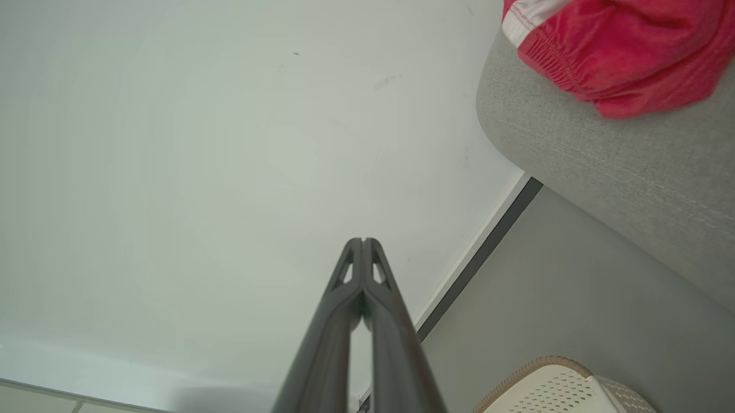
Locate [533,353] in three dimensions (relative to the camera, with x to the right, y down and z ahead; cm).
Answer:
(33.5, 24.9, 54.9)

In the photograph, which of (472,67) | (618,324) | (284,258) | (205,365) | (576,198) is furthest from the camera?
(205,365)

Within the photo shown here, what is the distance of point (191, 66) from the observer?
48.0cm

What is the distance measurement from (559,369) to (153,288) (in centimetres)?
88.8

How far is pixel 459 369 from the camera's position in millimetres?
730

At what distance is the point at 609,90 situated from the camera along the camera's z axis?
0.528ft

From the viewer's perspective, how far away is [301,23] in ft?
1.50

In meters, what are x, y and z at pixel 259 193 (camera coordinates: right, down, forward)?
(-0.230, -0.078, 0.606)

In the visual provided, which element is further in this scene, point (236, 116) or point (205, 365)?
point (205, 365)

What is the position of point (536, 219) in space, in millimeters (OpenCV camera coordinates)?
(400, -22, 649)

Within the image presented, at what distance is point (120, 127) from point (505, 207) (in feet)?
2.71

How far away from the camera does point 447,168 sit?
1.980ft

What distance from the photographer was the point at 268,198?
61.2 cm

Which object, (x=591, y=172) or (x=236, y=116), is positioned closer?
(x=591, y=172)

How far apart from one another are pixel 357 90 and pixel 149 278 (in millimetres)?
686

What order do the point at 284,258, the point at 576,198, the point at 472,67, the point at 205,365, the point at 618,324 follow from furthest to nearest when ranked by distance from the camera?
1. the point at 205,365
2. the point at 284,258
3. the point at 472,67
4. the point at 618,324
5. the point at 576,198

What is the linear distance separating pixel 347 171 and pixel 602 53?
0.48 meters

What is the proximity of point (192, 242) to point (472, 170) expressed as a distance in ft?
2.18

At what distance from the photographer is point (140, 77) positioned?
48.2 cm

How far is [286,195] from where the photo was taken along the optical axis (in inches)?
24.09

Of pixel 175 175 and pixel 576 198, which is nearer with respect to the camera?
pixel 576 198

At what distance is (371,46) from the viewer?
1.581 ft

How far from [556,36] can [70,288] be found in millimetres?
1077
